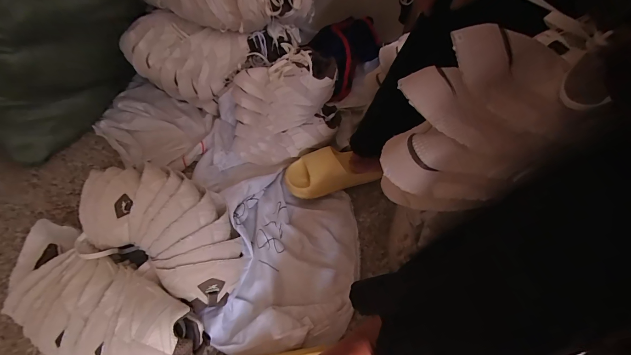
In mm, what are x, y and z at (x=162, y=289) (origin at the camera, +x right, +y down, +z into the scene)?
(-259, 190, 490)

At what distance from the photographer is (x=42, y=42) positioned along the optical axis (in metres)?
0.618

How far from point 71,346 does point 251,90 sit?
1.745 feet

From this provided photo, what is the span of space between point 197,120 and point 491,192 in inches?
29.35

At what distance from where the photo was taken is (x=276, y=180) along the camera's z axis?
2.238 feet

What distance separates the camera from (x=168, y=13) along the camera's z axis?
2.334 ft

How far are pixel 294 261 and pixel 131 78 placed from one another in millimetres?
800

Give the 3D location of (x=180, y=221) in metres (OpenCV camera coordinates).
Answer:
(-0.243, 0.079, 0.520)

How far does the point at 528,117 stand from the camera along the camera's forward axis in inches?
9.47

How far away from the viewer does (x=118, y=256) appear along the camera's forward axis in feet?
1.934

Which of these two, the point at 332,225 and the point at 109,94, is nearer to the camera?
the point at 332,225

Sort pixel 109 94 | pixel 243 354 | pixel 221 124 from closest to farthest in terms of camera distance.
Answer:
pixel 243 354 → pixel 221 124 → pixel 109 94

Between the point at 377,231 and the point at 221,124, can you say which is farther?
the point at 221,124

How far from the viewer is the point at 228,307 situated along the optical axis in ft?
1.783

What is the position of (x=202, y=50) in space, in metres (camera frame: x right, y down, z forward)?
(-0.272, -0.307, 0.700)

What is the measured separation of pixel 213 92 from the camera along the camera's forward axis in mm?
765

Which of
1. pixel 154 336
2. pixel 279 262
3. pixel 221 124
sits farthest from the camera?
pixel 221 124

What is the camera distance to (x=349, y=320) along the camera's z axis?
1.768 feet

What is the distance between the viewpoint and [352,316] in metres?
0.542

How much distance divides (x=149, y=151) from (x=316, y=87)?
0.482m

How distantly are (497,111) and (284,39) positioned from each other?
67.8cm

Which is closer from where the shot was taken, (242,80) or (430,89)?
(430,89)

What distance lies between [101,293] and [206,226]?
0.187 m
